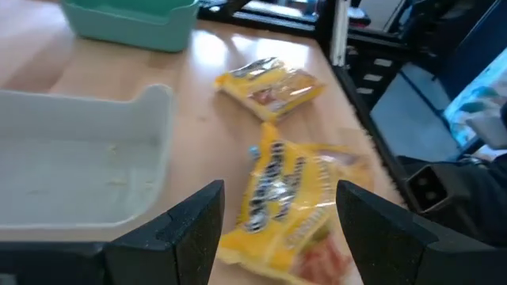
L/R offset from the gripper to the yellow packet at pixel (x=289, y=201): Right 1.6 centimeters.
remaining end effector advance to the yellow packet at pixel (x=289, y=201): 7.6 centimeters.
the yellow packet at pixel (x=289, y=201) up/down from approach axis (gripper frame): Down 5.4 centimeters.
